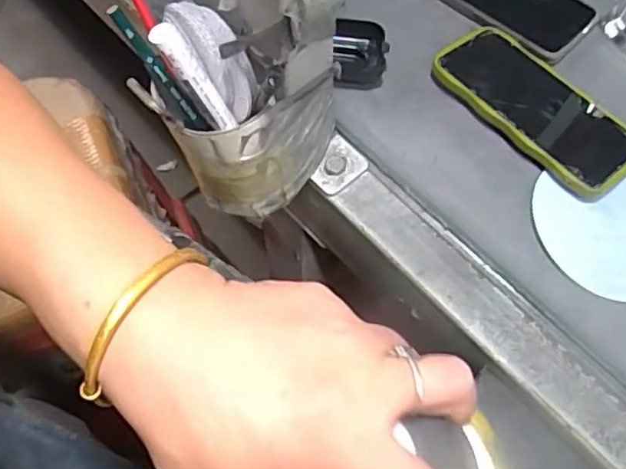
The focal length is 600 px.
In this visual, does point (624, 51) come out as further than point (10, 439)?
Yes

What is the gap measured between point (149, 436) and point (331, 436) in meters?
0.059

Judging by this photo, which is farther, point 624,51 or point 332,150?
point 624,51

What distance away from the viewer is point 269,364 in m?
0.200

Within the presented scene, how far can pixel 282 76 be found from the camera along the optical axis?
0.355 metres

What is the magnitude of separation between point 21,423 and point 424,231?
297mm

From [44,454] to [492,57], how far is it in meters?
0.444

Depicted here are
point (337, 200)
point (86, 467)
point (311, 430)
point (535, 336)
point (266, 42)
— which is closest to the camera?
point (311, 430)

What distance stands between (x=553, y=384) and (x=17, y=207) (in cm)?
31.2

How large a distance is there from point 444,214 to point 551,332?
0.104 metres

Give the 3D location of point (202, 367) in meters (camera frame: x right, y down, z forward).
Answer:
(-0.036, 0.043, 0.198)

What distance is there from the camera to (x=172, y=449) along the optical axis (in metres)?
0.198

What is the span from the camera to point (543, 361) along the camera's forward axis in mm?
375

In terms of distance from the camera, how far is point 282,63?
342 mm

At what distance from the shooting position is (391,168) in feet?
1.440

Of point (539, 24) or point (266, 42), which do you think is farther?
point (539, 24)

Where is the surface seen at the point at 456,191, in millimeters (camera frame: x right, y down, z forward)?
(104, -32, 434)

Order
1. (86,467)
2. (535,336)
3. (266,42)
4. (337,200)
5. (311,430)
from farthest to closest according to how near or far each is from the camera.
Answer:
(86,467) → (337,200) → (535,336) → (266,42) → (311,430)

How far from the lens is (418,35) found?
20.04 inches

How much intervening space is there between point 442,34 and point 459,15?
0.024 metres

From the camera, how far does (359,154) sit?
438mm

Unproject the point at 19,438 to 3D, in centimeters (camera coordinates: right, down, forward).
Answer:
(-18.7, 13.0, 39.4)

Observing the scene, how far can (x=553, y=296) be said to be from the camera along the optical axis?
0.399m
